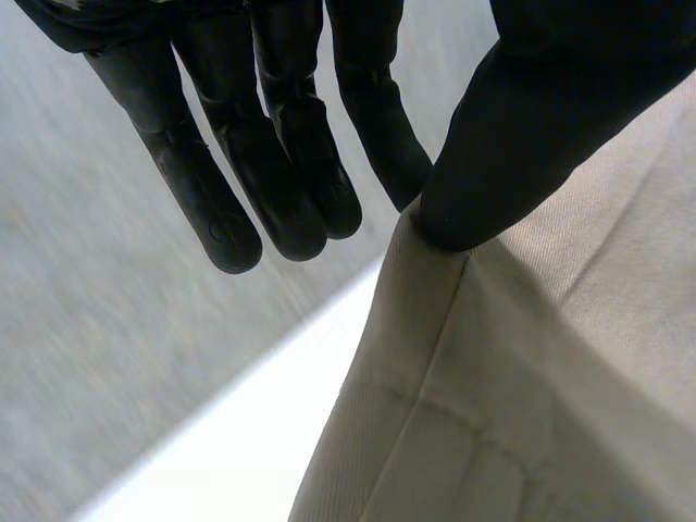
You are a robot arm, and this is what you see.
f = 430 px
If I'm looking through this camera, how far away is the spot at pixel (101, 364)? A rough figure will do. Answer in a sentence.
The depth is 64 centimeters.
Compute the depth of the spot at pixel (57, 322) in camera coordinates. A rough figure will do. Answer in a sentence.
It's roughly 61 centimeters from the lens.
Straight-line distance, the spot at pixel (79, 361) to the spot at pixel (57, 322)? A rough figure will do. Tell me briefly.
About 7 centimeters.
depth from camera for the spot at pixel (79, 361)
A rough figure will do. Tell me briefly.
63 centimeters or so.
How far into the scene is the spot at pixel (168, 480), counting from the camera? A rough figure will do. Tell me briefly.
About 58 centimeters.
